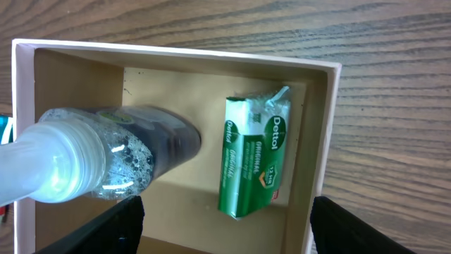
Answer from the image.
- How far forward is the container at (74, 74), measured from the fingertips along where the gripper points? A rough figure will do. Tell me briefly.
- Estimated 4 inches.
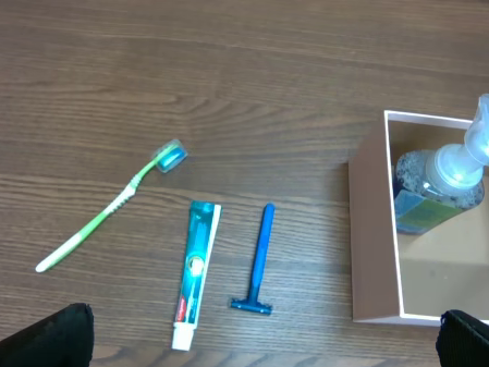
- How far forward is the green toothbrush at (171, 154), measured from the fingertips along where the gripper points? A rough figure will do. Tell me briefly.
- Estimated 12 inches.
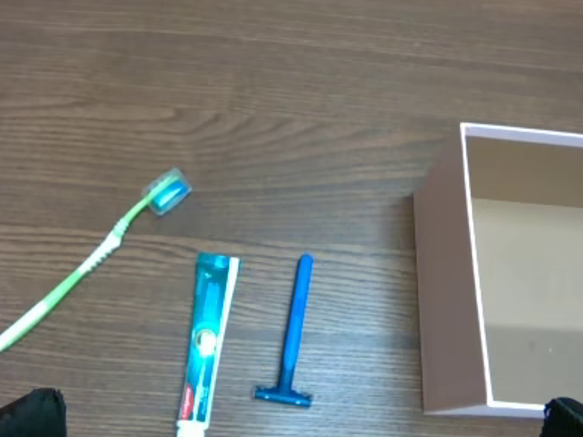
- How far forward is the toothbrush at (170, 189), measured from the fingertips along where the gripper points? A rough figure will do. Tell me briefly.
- Estimated 12 inches.
